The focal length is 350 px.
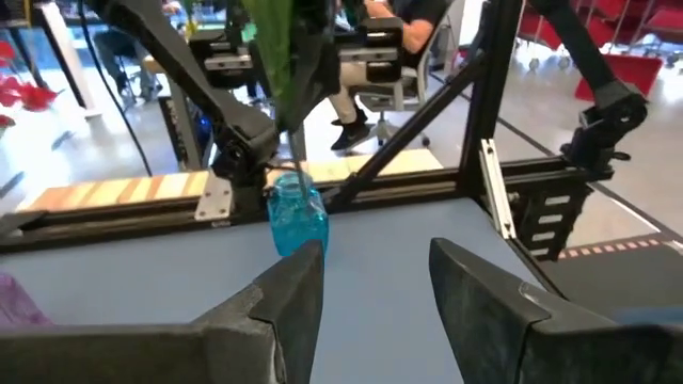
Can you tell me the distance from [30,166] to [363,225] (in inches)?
120.82

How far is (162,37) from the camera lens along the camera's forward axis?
0.45 meters

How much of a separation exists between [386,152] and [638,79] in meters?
3.74

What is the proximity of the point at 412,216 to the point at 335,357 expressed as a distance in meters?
0.26

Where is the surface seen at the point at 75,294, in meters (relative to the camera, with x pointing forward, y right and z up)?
(0.424, -0.334, -0.124)

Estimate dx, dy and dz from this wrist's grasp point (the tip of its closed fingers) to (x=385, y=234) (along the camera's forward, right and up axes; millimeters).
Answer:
(400, 50, -38)

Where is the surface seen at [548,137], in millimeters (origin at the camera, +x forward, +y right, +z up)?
(2668, 1578, 453)

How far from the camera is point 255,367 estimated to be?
0.164 feet

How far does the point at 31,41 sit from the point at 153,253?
407.5cm

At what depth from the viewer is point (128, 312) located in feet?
1.32

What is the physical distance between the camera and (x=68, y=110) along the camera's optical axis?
3.43 metres

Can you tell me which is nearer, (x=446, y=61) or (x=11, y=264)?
(x=11, y=264)

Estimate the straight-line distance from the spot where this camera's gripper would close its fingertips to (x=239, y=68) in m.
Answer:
0.27

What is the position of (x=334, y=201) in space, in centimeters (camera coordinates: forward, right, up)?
(54.8, -1.6, -0.9)

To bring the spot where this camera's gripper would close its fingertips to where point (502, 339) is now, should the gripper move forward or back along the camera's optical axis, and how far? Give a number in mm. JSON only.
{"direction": "back", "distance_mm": 44}

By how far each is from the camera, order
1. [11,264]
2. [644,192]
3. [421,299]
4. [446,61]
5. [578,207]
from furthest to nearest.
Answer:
[446,61], [644,192], [578,207], [11,264], [421,299]

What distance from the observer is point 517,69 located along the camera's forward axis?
4223 millimetres

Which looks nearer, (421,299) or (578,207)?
(421,299)

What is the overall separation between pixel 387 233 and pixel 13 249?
1.753 ft

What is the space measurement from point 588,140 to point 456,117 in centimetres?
251.5

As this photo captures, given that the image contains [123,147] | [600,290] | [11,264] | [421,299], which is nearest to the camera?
[421,299]

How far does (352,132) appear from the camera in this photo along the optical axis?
2.44 m

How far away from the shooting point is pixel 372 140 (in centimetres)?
249.8

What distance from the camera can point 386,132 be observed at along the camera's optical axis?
7.995ft

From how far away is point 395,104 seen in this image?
2.00 m

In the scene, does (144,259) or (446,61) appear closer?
(144,259)

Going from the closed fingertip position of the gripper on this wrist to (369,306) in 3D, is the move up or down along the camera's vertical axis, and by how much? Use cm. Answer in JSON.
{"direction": "down", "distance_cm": 11.1}
